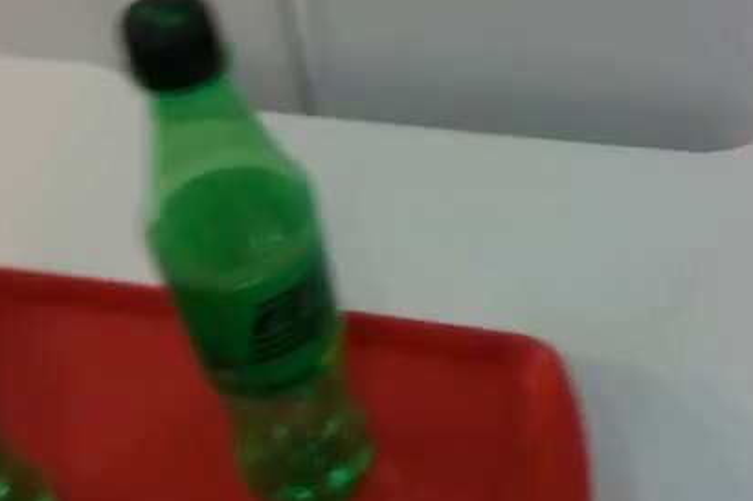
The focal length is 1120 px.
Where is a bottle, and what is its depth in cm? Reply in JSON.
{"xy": [232, 228], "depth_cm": 36.5}
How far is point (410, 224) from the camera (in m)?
0.61
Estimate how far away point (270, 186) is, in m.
0.36
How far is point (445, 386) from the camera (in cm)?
53.3
